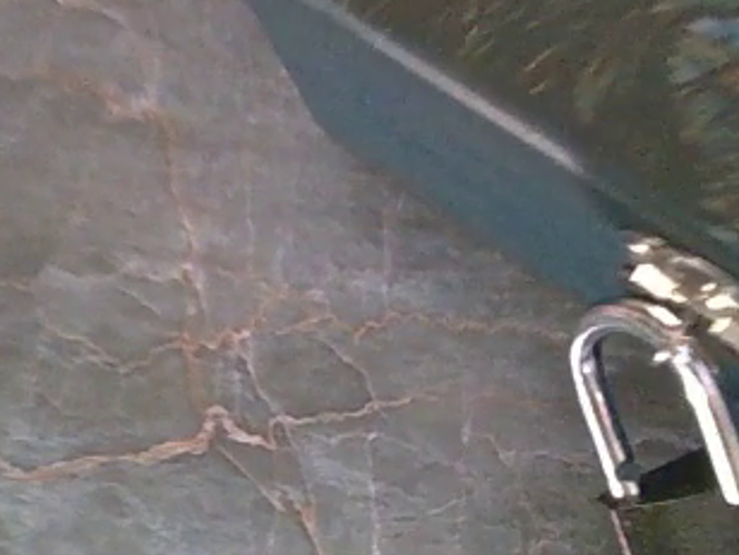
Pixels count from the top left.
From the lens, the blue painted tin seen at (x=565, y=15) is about ten centimetres away.
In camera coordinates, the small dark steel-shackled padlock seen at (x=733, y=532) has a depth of thirteen centimetres.
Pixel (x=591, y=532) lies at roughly sixteen centimetres from the camera.
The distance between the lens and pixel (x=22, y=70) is twenty centimetres.
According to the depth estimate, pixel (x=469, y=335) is seventeen centimetres from the camera.
